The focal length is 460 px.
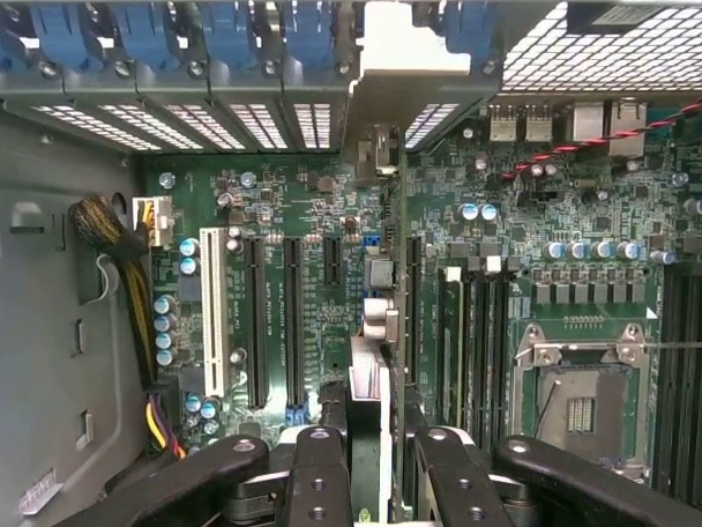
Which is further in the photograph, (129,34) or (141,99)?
(141,99)

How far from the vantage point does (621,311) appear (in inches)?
9.76

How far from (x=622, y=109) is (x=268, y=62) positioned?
0.561ft

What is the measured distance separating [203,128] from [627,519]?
0.564 feet

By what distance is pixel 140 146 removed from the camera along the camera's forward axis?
20.7 cm

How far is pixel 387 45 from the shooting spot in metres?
0.099

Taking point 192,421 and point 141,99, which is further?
point 192,421

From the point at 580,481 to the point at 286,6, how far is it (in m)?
0.123

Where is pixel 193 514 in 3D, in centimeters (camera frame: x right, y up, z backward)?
(-3.1, -4.9, -8.7)

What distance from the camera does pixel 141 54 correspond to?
11.5 centimetres

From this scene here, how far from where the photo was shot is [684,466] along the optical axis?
25.5cm

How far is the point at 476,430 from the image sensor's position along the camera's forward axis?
0.248 m

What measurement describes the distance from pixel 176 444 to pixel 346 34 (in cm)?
18.0

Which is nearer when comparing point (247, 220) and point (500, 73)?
point (500, 73)

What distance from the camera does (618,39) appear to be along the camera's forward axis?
0.145m

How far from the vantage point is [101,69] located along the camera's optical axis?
0.123 metres

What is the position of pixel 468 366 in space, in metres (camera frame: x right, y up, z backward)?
(0.063, -0.056, -0.245)
